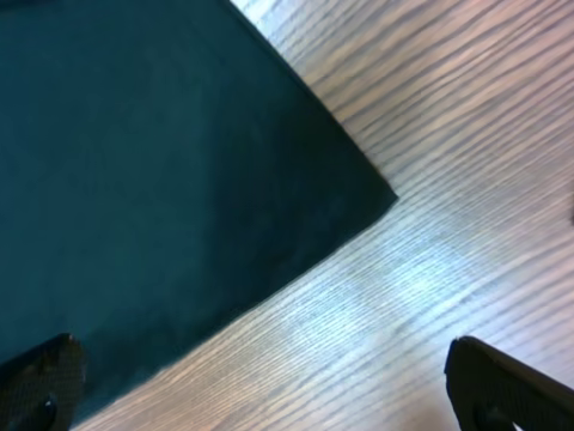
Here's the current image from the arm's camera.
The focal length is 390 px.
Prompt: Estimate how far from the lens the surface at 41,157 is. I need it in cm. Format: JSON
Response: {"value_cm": 21.8}

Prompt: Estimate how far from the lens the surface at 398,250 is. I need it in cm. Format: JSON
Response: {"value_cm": 24.0}

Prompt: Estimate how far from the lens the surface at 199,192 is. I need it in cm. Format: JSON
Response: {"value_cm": 22.6}

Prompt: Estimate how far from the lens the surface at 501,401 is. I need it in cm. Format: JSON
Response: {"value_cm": 7.7}

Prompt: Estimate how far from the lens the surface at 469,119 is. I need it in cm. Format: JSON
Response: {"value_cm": 21.0}

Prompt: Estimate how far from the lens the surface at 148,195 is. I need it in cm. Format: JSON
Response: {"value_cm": 22.7}

